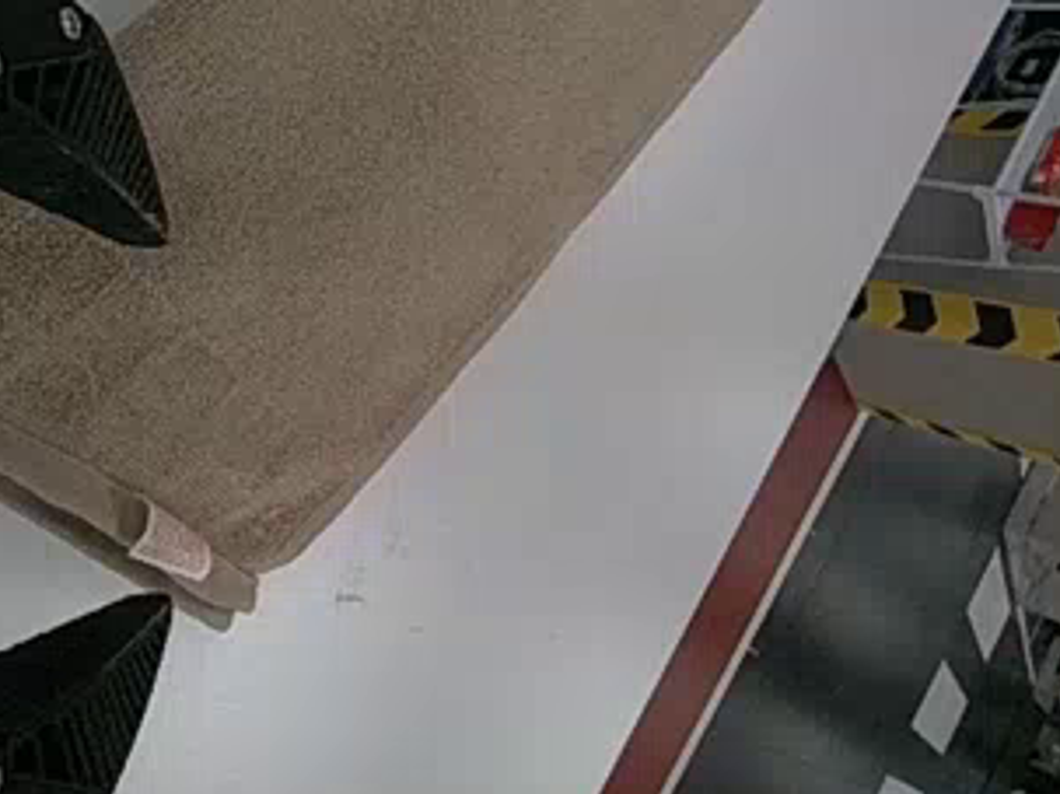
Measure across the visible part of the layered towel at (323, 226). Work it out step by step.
Physical span ≈ 16.7 cm
Edges: (119, 51), (470, 351)
Span in the image = √((470 − 119)² + (351 − 51)²) = 462 px
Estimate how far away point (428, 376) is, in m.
0.315
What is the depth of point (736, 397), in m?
0.513
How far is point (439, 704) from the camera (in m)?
0.397
